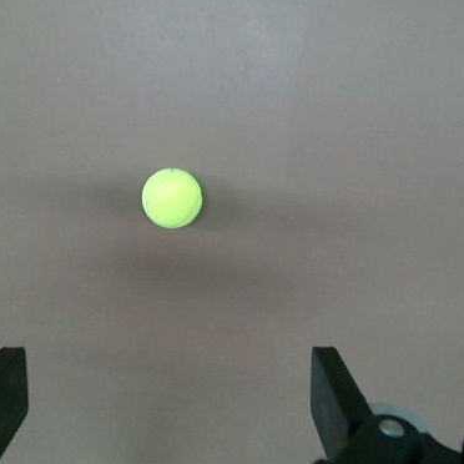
Question: Let's figure out how wide the tennis ball at (170, 192) is. Answer in cm.
Answer: 6.3cm

Question: From this vantage point, how far off is the tennis ball at (170, 192) in cm?
Answer: 51.5cm

